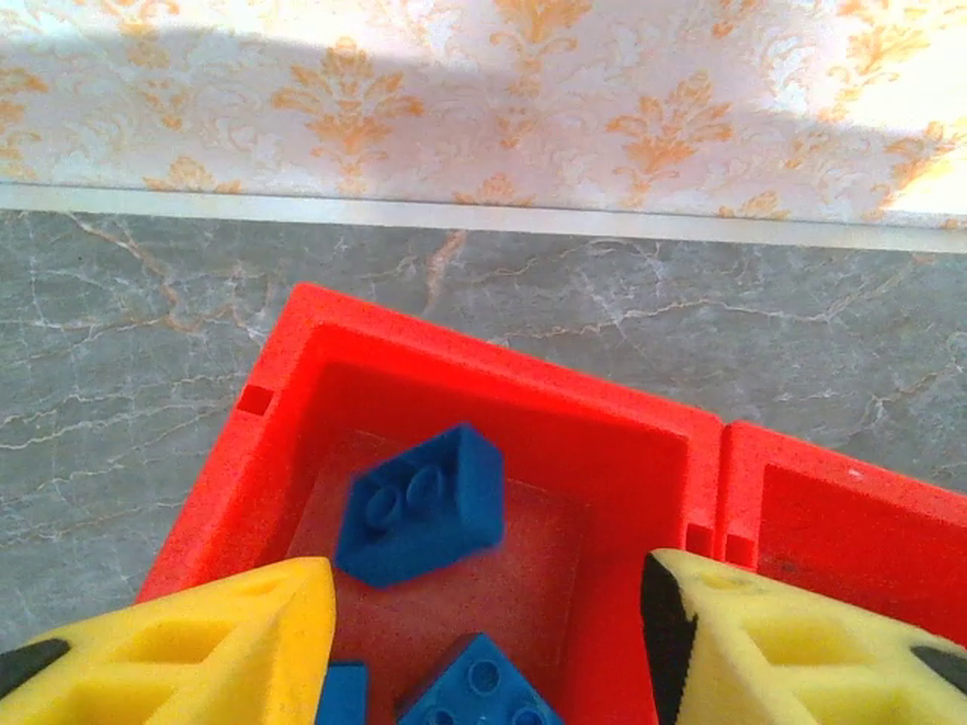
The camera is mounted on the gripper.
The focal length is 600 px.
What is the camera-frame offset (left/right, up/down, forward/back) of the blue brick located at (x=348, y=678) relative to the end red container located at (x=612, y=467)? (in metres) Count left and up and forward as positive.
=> 0.075, -0.052, -0.022
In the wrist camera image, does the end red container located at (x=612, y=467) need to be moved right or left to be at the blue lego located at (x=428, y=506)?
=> left
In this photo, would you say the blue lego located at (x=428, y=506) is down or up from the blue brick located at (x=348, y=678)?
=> up
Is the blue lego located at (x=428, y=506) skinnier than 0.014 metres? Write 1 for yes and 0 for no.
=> 0
